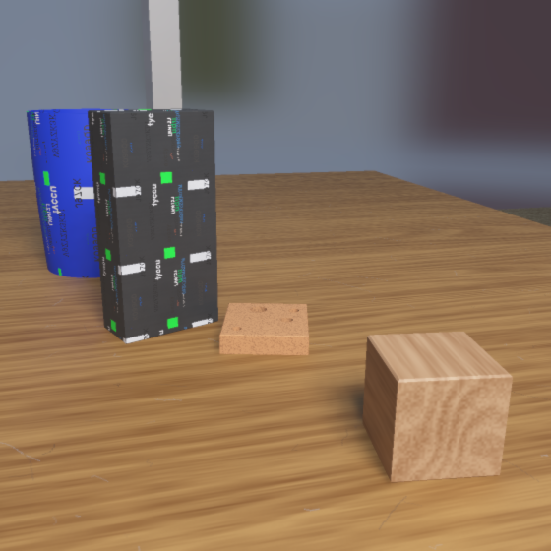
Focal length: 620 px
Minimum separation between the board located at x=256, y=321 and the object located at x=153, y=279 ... 0.8 cm
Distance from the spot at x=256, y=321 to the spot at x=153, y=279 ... 8.2 cm
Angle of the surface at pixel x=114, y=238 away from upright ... 0 deg
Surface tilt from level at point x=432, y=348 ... 0 deg
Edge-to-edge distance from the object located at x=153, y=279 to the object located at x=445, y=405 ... 18.3 cm
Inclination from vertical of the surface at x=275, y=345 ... 0 deg
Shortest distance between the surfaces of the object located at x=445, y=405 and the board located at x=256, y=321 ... 9.7 cm
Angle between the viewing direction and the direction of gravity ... 73 deg
